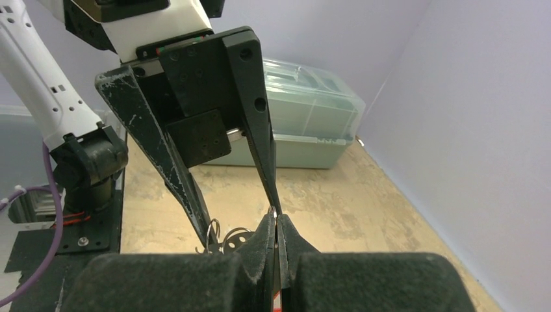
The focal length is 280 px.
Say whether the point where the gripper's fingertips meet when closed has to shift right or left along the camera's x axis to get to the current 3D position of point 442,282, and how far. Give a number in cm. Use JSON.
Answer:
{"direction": "right", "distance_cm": 2.0}

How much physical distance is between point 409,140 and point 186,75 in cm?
79.6

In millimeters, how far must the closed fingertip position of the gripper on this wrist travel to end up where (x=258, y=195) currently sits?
484

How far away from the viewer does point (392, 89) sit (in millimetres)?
893

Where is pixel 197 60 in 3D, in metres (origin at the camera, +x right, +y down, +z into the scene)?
(-0.050, -0.059, 0.168)

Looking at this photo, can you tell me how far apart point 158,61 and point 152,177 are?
1.522 feet

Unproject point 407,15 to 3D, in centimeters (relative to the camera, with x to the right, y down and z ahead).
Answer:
(35.6, -40.5, 78.7)

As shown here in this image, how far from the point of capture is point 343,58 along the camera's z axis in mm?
812

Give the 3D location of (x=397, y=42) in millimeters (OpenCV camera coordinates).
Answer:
(347, -349, 835)

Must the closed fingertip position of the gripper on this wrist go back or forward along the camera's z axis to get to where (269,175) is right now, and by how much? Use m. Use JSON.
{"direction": "forward", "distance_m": 0.039}

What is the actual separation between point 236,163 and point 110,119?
1.055 feet

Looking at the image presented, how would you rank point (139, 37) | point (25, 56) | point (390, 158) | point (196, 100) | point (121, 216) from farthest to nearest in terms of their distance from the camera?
1. point (390, 158)
2. point (121, 216)
3. point (25, 56)
4. point (196, 100)
5. point (139, 37)

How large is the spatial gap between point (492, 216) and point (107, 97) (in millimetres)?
762

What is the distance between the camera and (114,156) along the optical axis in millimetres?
414

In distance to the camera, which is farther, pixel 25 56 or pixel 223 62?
pixel 25 56

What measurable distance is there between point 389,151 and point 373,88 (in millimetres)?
211

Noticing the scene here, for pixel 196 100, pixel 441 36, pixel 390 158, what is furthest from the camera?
pixel 390 158

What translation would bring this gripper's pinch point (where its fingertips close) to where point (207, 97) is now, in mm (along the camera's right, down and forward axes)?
(-46, -67, 36)

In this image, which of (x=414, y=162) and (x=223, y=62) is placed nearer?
(x=223, y=62)

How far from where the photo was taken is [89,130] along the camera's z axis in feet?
1.301

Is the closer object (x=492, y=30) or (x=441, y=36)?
(x=492, y=30)

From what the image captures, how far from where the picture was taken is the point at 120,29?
5.98 inches

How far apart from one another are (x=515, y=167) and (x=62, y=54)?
0.991 metres

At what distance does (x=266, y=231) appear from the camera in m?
0.110

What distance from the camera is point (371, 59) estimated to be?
0.846 meters

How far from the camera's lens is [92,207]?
0.452 meters

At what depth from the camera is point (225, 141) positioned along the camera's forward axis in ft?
0.698
